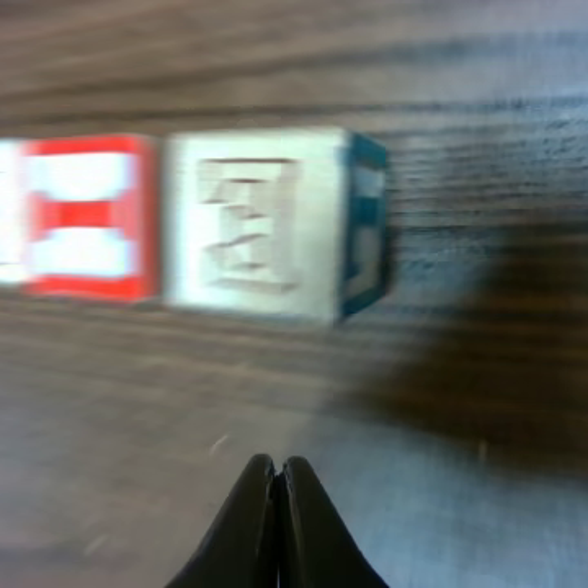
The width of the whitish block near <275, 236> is 1.6 inches.
